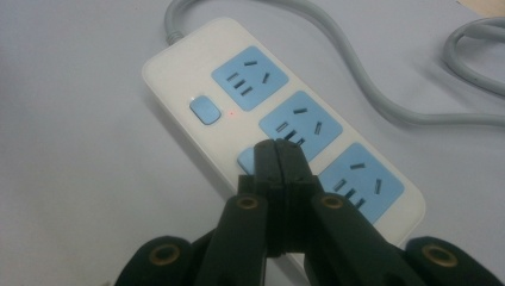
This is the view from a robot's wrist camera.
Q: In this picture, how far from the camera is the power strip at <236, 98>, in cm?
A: 14.6cm
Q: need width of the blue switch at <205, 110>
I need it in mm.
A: 11mm
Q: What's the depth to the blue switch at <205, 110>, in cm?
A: 14.3cm
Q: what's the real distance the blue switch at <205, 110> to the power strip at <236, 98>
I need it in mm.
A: 19mm
